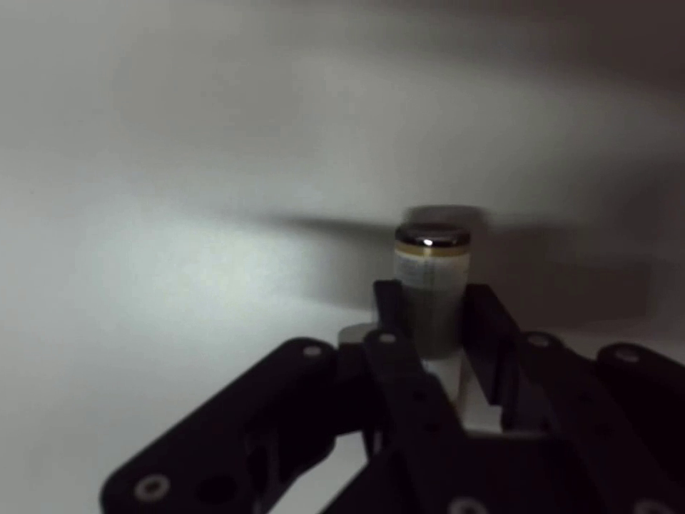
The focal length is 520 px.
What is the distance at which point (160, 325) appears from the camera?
20.3 cm

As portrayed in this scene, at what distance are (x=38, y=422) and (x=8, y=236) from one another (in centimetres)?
7.8

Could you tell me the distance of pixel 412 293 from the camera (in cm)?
16.1

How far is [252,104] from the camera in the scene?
0.185 m

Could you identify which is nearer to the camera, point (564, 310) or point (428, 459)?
point (428, 459)

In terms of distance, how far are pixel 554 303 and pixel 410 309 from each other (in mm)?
61

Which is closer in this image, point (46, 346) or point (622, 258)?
point (622, 258)

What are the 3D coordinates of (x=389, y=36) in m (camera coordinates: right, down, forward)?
(0.016, -0.074, 0.177)

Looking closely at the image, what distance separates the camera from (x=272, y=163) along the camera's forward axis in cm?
18.8

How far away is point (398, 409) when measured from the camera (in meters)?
0.094

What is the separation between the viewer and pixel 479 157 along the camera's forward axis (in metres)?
0.182

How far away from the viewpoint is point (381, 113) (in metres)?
0.182

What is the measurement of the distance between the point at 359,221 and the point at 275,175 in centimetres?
3.5

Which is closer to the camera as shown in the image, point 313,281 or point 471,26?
point 471,26

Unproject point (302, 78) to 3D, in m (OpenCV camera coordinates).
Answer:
(-0.014, -0.062, 0.182)

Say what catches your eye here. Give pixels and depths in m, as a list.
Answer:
- bottle [432, 286]: 0.158 m

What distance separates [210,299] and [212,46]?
91 millimetres

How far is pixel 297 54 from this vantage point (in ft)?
0.593
